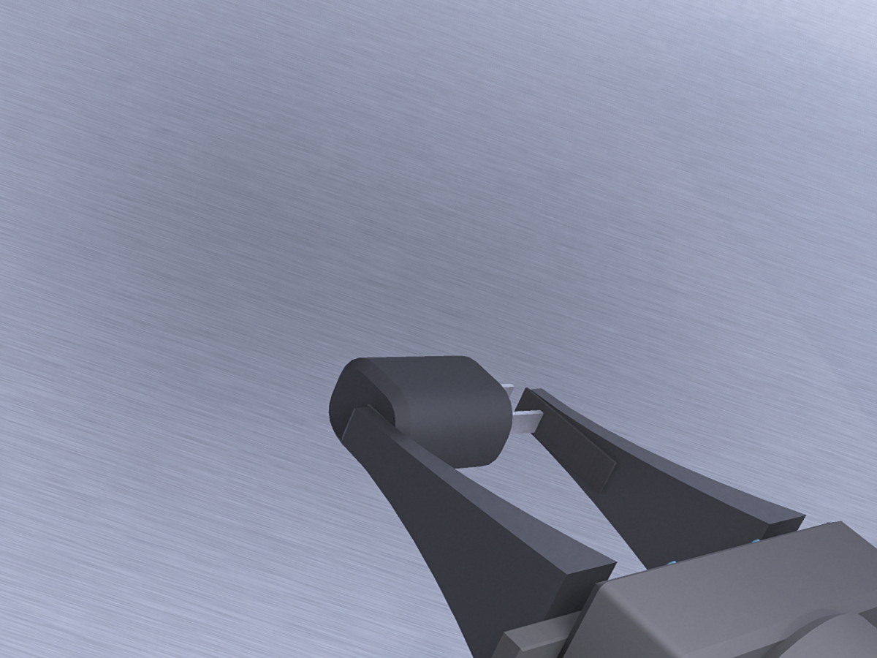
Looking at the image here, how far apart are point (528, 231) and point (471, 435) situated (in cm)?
86.1

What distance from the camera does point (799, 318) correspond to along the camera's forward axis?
126.3 cm

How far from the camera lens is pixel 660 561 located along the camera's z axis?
1.319 feet

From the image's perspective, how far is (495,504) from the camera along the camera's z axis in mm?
352

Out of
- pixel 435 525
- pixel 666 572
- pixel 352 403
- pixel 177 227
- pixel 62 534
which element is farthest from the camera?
pixel 177 227

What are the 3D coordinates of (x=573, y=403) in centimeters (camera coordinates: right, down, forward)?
(9.2, 5.1, 107.8)

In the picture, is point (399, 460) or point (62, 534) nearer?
point (399, 460)

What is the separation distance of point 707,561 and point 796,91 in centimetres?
137.3

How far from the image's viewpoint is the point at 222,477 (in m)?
0.92

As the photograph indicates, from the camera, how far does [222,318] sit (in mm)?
1038

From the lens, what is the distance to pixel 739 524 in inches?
15.18

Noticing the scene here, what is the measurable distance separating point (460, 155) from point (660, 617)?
1024 mm

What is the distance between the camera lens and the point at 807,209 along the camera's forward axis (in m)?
1.43

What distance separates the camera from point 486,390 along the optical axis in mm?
401

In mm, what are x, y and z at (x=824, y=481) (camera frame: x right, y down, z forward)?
(267, 105, 1091)

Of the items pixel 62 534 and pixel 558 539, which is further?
pixel 62 534

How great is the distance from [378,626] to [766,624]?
0.55 meters
